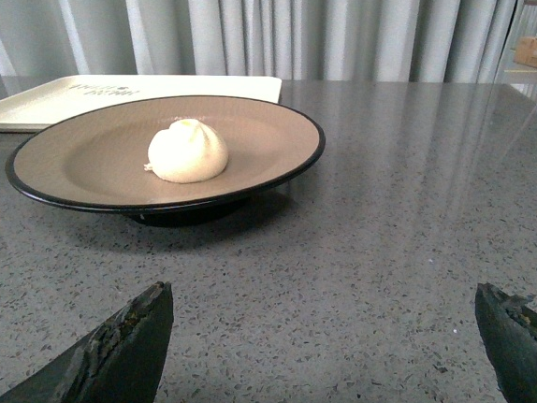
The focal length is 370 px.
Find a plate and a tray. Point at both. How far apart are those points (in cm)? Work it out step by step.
Plate: pixel (82, 164), depth ~ 28.3 cm
Tray: pixel (62, 98), depth ~ 56.0 cm
Offset across the image ~ 22.7 cm
Depth offset = 56.0 - 28.3 = 27.7 cm
Straight-line distance = sqrt(offset across the image**2 + depth offset**2) = sqrt(22.7**2 + 27.7**2) = 35.8 cm
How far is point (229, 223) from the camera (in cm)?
26.7
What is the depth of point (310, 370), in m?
0.163
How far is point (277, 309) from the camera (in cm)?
19.4
